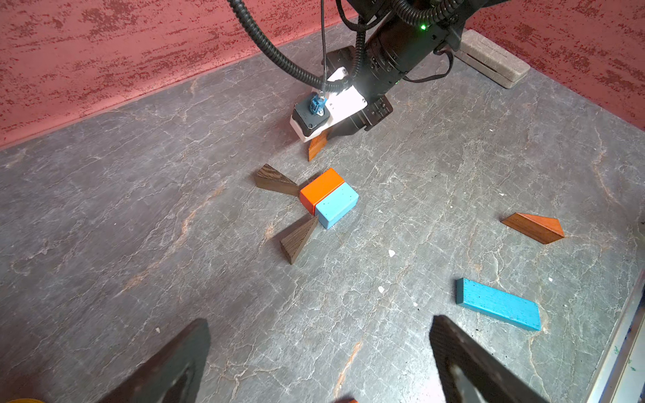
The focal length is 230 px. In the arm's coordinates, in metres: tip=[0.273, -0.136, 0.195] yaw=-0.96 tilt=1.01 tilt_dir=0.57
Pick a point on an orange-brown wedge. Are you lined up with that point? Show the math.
Orange-brown wedge: pixel (316, 146)
Spot straight below the gripper: (311, 338)
Error right in the image ≈ 0.005 m
Error up in the image ≈ 0.252 m
Image right, in the arm's axes = (cos(yaw), sin(yaw)) = (cos(-0.96), sin(-0.96)) = (0.574, -0.819)
Image up, in the arm's axes = (-sin(yaw), cos(yaw)) = (0.819, 0.574)
Move = error right * image right + error up * image up = 0.005 * (0.574, -0.819) + 0.252 * (0.819, 0.574) = (0.209, 0.141) m
Target = tip + move = (0.273, -0.136) + (0.209, 0.141) = (0.482, 0.005) m
Distance to move = sqrt(0.209^2 + 0.141^2) = 0.252 m
Lined up (within 0.02 m)? 0.252 >= 0.02, so no
